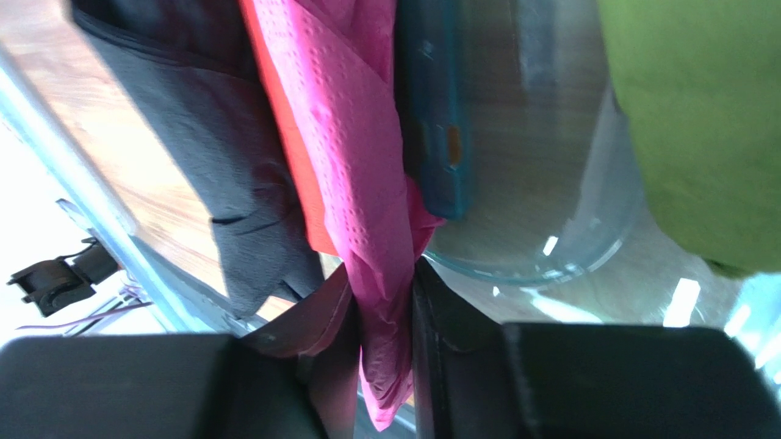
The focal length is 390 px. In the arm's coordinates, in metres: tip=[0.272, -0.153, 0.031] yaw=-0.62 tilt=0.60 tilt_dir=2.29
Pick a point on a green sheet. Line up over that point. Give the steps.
Green sheet: pixel (706, 119)
Spot straight below the gripper: (412, 231)
Gap right in the picture ≈ 0.066 m
Gap up in the picture ≈ 0.089 m
Picture right, in the arm's axes = (cos(yaw), sin(yaw)) = (cos(-0.62), sin(-0.62)) = (0.814, -0.581)
Picture up, in the arm's axes = (-sin(yaw), cos(yaw)) = (0.581, 0.814)
Move = gap right × picture right + gap up × picture up = 0.066 × (0.814, -0.581) + 0.089 × (0.581, 0.814) = (0.105, 0.034) m
Target = tip + move = (0.272, -0.153) + (0.105, 0.034) = (0.377, -0.119) m
Distance to move = √(0.105² + 0.034²) = 0.110 m
Lined up to begin with (within 0.02 m)? 0.110 ≥ 0.02, so no
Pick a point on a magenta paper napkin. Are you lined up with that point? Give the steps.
Magenta paper napkin: pixel (367, 183)
Spot straight below the gripper: (412, 231)
Gap right in the picture ≈ 0.014 m, ignoring height (the point only appears left of the landing spot because of the viewpoint)
Gap up in the picture ≈ 0.060 m
Picture right, in the arm's axes = (cos(yaw), sin(yaw)) = (cos(-0.62), sin(-0.62)) = (0.814, -0.581)
Picture up, in the arm's axes = (-sin(yaw), cos(yaw)) = (0.581, 0.814)
Move = gap right × picture right + gap up × picture up = 0.014 × (0.814, -0.581) + 0.060 × (0.581, 0.814) = (0.046, 0.041) m
Target = tip + move = (0.272, -0.153) + (0.046, 0.041) = (0.318, -0.112) m
Distance to move = √(0.046² + 0.041²) = 0.062 m
Lined up (within 0.02 m)? 0.062 ≥ 0.02, so no
